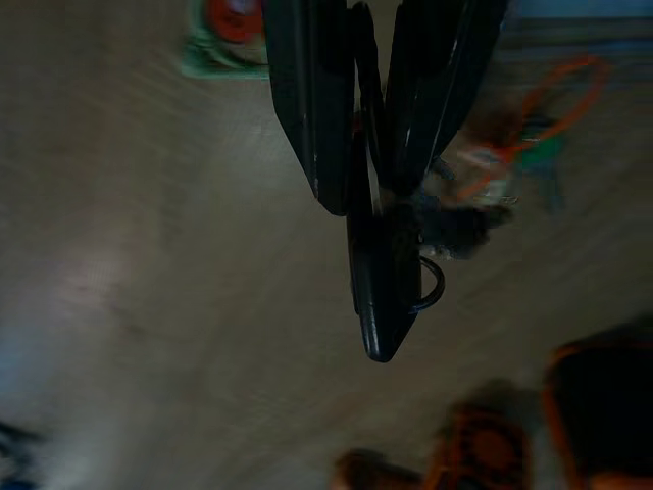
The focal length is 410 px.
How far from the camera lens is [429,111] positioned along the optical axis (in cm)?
7.4
